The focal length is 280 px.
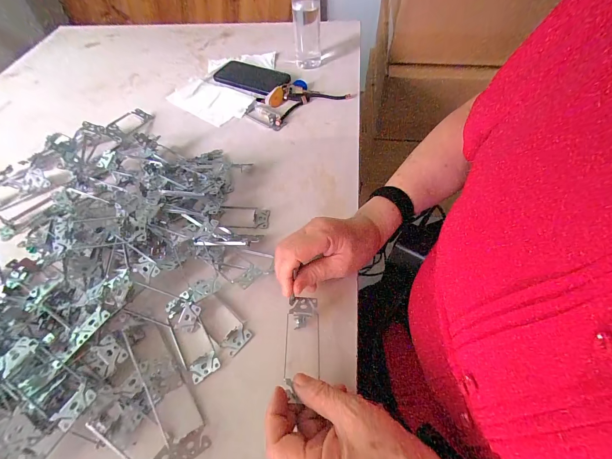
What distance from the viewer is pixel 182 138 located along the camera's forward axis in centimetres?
52.6

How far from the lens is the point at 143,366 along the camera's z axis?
11.54 inches

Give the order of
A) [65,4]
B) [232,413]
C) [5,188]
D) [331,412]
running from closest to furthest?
1. [331,412]
2. [232,413]
3. [5,188]
4. [65,4]

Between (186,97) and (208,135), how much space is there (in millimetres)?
145

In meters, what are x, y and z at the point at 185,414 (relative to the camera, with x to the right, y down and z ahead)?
(-0.123, 0.189, 0.284)

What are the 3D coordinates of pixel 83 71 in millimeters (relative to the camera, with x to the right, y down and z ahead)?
(-535, -379, 667)

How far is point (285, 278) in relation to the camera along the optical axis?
29.7cm

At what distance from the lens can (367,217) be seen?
338 millimetres

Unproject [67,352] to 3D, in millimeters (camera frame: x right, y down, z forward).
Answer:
(-249, 128, 290)

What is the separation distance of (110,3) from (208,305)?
1.55m

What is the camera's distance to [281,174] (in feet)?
1.52

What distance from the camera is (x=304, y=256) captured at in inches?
11.46

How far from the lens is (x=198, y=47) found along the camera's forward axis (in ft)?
2.29

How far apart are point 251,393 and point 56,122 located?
67.3cm

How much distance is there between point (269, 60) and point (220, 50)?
146 millimetres

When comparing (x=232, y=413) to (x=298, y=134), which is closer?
(x=232, y=413)

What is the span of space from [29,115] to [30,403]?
24.04 inches

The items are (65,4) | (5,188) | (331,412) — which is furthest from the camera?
(65,4)

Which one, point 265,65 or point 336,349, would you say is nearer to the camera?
point 336,349

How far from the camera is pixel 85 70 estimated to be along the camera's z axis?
66.8 centimetres

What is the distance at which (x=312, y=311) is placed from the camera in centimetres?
32.0

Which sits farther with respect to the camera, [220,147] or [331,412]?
[220,147]

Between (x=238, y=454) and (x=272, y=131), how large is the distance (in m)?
0.47
